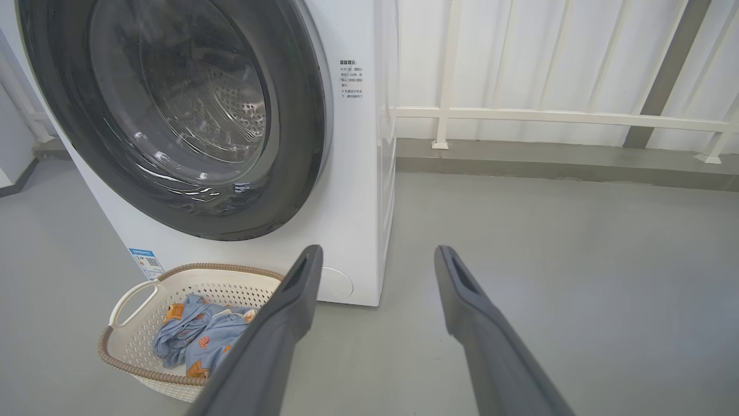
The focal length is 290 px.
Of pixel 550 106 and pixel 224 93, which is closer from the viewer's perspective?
pixel 224 93

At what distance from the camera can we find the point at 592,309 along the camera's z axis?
0.56 meters

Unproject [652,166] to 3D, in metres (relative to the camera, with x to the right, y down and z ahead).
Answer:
(1.001, -0.150, 0.962)

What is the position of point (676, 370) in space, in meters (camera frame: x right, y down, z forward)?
(0.521, 0.272, 0.448)

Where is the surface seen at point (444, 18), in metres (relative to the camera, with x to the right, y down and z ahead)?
(0.258, -0.652, 0.954)

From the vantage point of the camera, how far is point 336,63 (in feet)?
1.14

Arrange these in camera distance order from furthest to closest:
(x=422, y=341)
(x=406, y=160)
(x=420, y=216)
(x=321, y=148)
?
1. (x=406, y=160)
2. (x=420, y=216)
3. (x=422, y=341)
4. (x=321, y=148)

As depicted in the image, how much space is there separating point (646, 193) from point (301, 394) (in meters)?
1.22

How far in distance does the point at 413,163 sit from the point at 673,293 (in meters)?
0.80

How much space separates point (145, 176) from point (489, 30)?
3.583 ft

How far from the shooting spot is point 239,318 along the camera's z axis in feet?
1.70

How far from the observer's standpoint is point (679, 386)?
16.74 inches

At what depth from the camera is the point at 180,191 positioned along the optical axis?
45.8 cm

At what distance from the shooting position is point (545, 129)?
113.9 cm

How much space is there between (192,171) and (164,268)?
0.28 m

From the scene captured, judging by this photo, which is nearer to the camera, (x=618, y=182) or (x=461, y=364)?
(x=461, y=364)

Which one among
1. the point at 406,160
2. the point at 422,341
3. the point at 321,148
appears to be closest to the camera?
the point at 321,148

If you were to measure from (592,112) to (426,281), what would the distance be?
929 millimetres

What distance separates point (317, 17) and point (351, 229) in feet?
0.97

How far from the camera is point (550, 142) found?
1162mm

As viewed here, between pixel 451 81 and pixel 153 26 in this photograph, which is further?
pixel 451 81

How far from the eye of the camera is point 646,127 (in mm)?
1020

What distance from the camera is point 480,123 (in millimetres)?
1179
